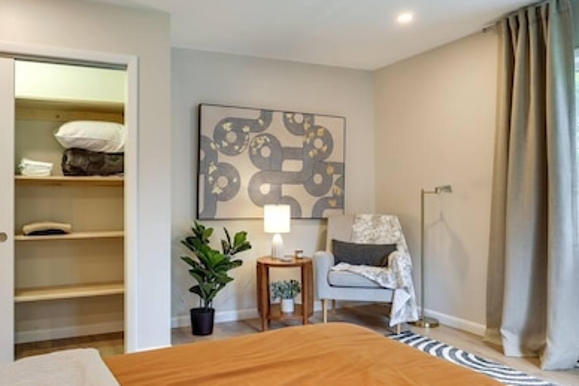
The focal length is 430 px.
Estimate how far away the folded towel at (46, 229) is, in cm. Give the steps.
Edge pixels: (21, 229), (71, 227)
Physical span ≈ 37.9 cm
Apparent span = √((71 - 21)² + (229 - 227)²) = 50 px
Distance = focal length · physical span / apparent span = 430 · 37.9 / 50 = 325.9 cm
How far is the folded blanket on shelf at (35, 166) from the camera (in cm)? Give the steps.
Edge pixels: (18, 166), (52, 172)
Physical span ≈ 26.0 cm
Apparent span = √((52 - 18)² + (172 - 166)²) = 35 px
Distance = focal length · physical span / apparent span = 430 · 26.0 / 35 = 319.4 cm
